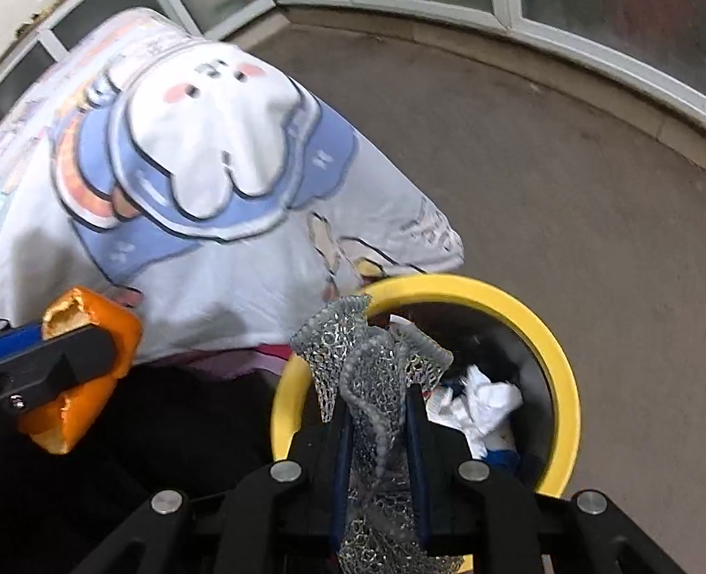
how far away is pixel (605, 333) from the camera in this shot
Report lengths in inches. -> 20.9 inches or so.
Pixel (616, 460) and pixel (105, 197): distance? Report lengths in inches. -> ~26.5 inches
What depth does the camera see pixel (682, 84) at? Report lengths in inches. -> Pixel (682, 84) sits about 19.2 inches away.
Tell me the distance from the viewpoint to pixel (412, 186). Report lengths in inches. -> The camera is 15.9 inches from pixel (412, 186).
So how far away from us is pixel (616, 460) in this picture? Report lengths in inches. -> 17.3 inches from the camera.
